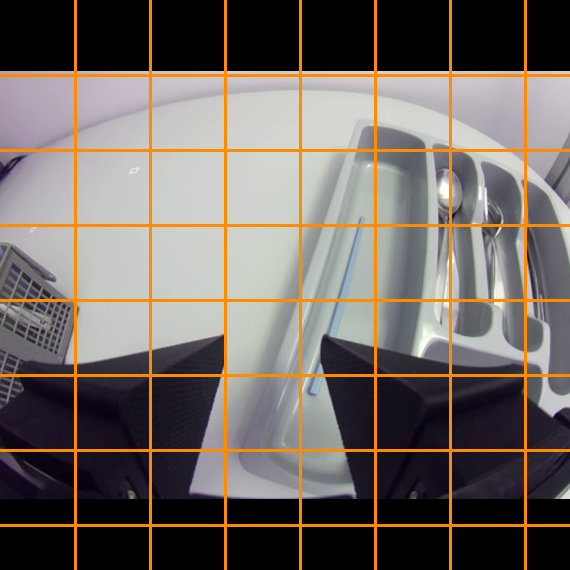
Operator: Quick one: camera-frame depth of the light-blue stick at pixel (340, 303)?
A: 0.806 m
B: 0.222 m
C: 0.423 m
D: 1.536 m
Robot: B
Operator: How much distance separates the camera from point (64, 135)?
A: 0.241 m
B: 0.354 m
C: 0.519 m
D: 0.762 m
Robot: C
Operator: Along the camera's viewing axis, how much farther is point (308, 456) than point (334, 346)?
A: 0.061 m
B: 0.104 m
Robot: A
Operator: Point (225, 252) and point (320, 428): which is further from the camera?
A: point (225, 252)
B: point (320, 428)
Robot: A
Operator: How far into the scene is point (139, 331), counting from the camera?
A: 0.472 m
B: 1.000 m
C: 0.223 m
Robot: C
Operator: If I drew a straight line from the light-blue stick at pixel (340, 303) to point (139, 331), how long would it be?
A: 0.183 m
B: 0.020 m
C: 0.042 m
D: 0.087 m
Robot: A
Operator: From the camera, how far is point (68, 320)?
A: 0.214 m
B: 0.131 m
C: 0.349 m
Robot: A
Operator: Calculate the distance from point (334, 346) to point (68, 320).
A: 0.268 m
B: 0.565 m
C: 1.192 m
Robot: A
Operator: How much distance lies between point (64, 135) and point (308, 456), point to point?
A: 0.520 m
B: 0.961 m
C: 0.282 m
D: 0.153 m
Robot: B
